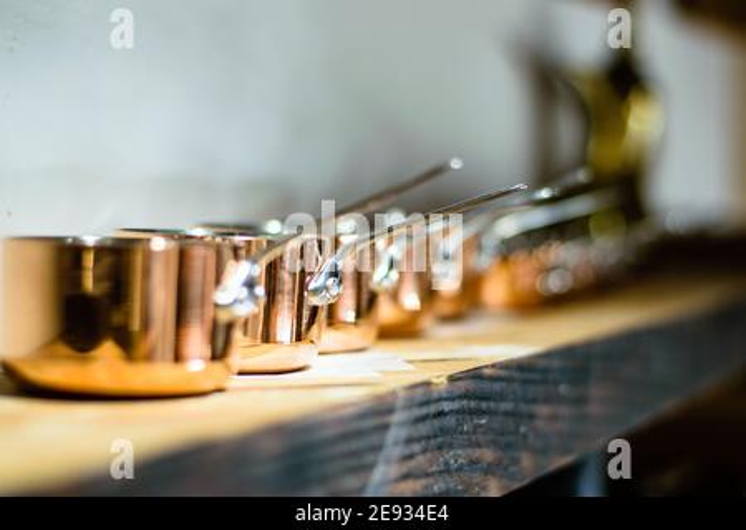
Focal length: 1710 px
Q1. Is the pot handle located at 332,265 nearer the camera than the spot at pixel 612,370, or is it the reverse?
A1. The pot handle located at 332,265.

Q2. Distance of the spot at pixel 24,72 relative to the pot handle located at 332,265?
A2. 7.0 inches.

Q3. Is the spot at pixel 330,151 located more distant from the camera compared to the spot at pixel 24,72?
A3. Yes.

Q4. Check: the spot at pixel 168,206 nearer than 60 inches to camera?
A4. Yes.

